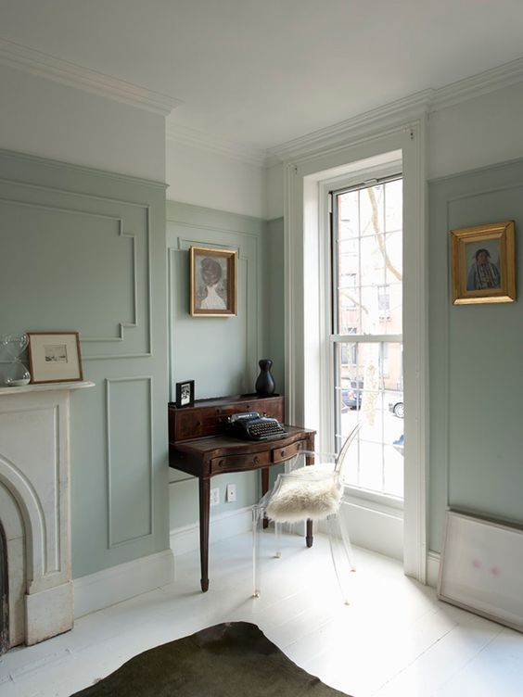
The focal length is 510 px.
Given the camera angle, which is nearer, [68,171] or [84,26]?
[84,26]

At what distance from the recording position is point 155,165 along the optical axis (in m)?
2.88

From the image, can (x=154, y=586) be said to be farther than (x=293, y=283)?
No

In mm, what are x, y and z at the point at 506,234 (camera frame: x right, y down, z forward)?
(1204, -562, 2527)

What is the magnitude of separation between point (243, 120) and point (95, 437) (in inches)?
80.9

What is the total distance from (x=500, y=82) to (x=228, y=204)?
1.77m

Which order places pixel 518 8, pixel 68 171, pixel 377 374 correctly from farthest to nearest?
pixel 377 374 > pixel 68 171 > pixel 518 8

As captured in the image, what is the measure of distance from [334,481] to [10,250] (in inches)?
77.8

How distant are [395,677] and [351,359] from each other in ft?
6.21

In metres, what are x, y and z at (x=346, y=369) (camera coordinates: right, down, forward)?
(0.59, 0.14, 3.55)

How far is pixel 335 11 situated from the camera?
2.07 m

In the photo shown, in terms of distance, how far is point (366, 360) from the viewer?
11.2 feet

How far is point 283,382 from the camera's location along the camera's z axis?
372 cm

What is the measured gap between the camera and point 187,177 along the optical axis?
131 inches

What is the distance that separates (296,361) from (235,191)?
1.27 metres

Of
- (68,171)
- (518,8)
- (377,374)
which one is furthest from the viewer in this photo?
(377,374)

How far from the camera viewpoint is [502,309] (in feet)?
8.48

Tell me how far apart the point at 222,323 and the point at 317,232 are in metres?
0.93

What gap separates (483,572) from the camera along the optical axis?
259cm

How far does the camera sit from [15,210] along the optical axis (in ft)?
7.80

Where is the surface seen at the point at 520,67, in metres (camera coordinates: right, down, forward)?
(1.24, -1.34, 2.46)

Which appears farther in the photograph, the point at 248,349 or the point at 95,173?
the point at 248,349

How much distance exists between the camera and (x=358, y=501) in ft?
11.2
